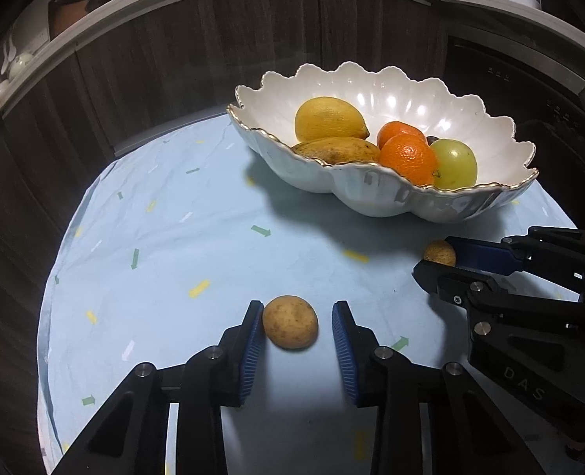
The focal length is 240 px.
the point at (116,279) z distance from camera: 14 cm
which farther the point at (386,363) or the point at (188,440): the point at (386,363)
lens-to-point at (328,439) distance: 8 cm
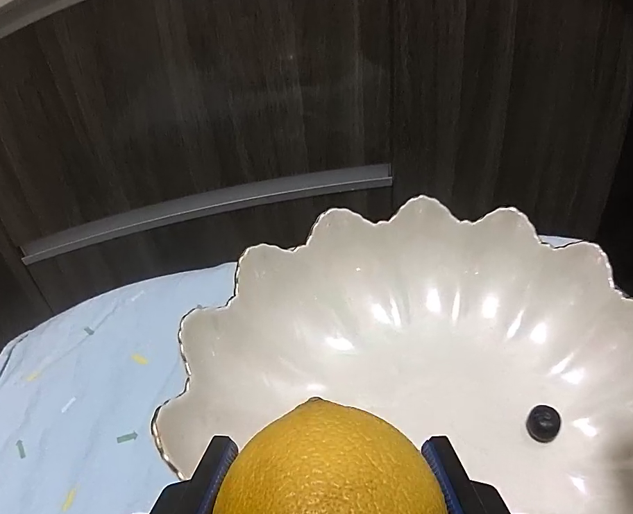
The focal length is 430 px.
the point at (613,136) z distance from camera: 58 cm
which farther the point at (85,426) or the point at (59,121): the point at (59,121)
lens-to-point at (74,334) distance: 31 cm
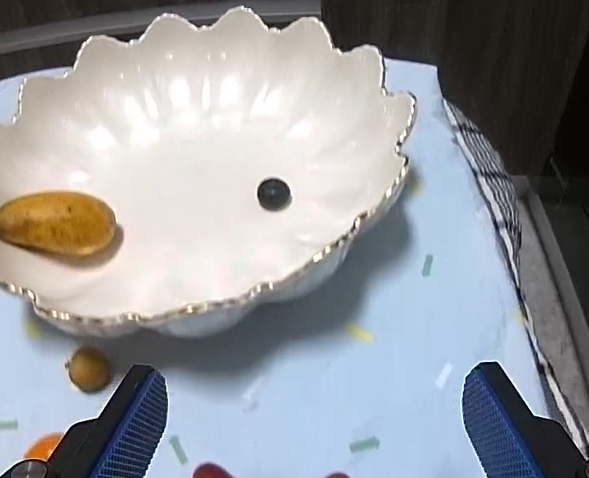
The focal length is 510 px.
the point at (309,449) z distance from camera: 23 cm
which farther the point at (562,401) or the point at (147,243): the point at (147,243)
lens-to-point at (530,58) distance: 71 cm
